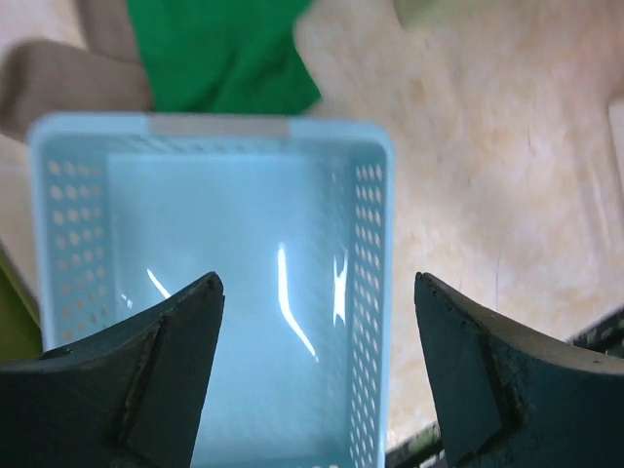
Q1. Should you shift left or right to be lined up with the light blue container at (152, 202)?
[A] right
[B] left
A1. B

Q2. Depth estimate for the light blue container, please.
[A] 298 mm
[B] 682 mm
[C] 451 mm
[D] 1030 mm
A2. A

